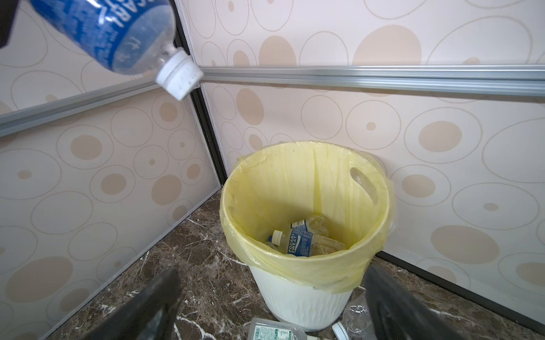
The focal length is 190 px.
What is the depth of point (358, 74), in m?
0.33
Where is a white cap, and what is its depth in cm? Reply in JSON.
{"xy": [180, 74], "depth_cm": 14.4}
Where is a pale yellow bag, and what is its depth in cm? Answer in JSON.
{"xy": [294, 180], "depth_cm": 46.8}
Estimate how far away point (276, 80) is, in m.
0.43
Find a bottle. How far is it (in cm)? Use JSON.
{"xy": [123, 31], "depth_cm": 11.5}
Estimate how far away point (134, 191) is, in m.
0.59
